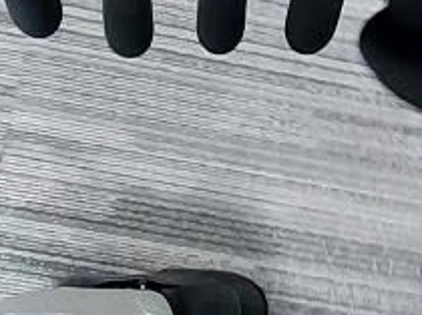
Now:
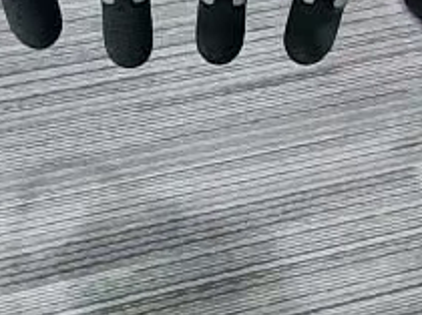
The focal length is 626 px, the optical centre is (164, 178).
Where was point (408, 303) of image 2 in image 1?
out of view
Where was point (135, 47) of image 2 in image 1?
on the gripper
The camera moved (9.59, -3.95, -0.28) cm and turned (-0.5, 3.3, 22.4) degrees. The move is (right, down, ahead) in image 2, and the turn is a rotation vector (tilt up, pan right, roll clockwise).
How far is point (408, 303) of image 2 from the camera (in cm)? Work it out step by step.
Same point in image 1: out of view, so can't triangulate
Estimated depth ≈ 55.2 cm
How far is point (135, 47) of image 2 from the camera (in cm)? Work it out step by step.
Same point in image 1: it moves with the camera, so can't triangulate
Estimated depth ≈ 18.6 cm
